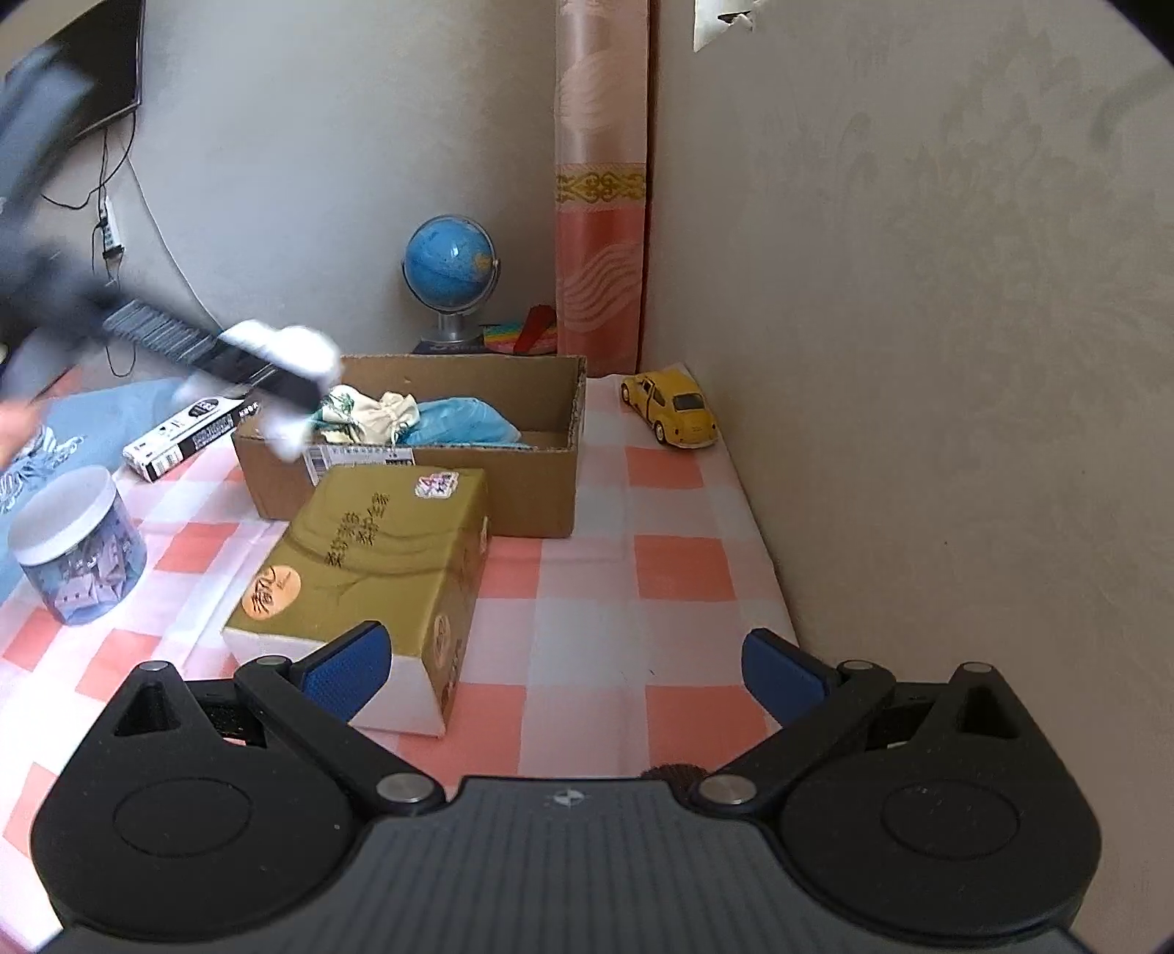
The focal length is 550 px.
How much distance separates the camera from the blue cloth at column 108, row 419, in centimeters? 69.3 cm.
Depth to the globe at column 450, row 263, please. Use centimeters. 103.4 cm.
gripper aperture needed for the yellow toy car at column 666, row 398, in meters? 0.051 m.
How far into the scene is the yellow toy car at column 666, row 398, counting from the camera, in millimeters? 427 mm.
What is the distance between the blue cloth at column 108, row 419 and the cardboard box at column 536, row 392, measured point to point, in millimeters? 823 mm.
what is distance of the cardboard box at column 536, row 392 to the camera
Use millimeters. 417 mm.
